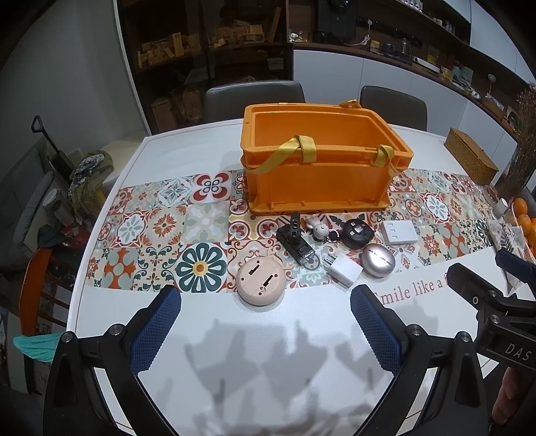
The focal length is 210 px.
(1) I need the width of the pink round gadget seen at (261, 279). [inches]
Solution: ~2.7 inches
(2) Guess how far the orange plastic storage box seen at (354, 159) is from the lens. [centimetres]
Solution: ~28.7 centimetres
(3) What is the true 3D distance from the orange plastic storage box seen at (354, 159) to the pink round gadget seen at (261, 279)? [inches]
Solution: ~9.0 inches
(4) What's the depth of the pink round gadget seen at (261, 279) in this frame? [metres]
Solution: ~0.279 metres
